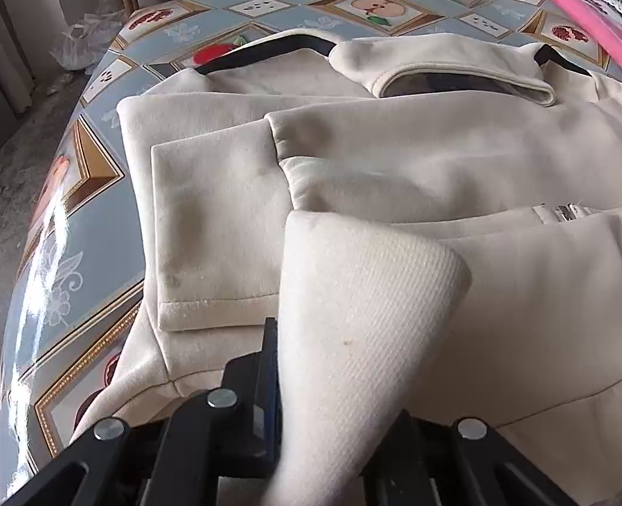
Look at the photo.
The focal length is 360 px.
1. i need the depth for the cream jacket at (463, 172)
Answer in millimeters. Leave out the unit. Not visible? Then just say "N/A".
191
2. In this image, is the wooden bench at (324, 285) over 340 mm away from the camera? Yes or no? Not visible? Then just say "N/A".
N/A
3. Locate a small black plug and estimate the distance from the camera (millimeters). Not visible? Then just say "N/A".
N/A
